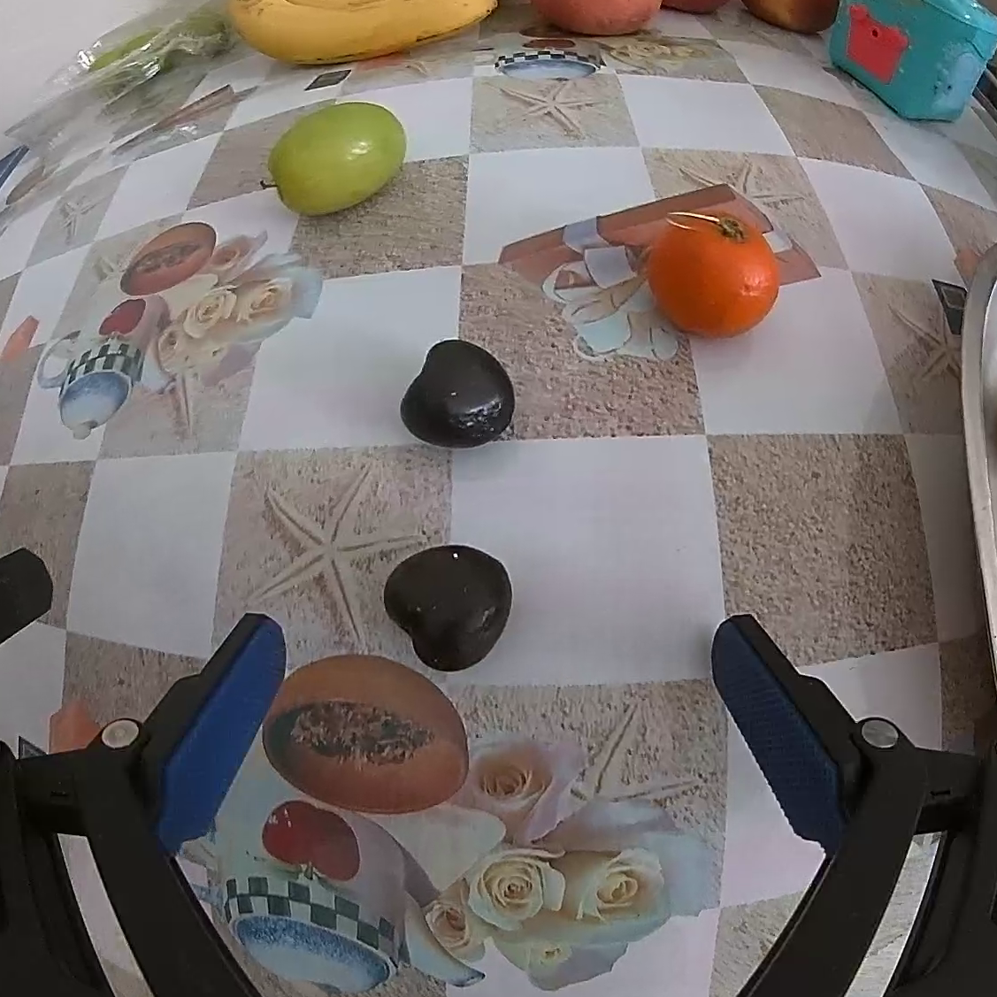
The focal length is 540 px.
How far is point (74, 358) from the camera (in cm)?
17.7
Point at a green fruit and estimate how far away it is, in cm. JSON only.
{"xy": [339, 157], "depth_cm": 15.5}
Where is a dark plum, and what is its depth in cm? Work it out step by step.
Position in the image: (447, 609)
Edge pixels: (418, 553), (490, 652)
Apparent size = sqrt((490 - 418)^2 + (652 - 553)^2) = 122 px
Real size ≈ 2.6 cm
Distance from the camera = focal length * real size / apparent size = 540 * 2.6 / 122 = 11.5 cm
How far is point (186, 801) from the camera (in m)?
0.060
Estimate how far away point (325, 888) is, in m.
0.101
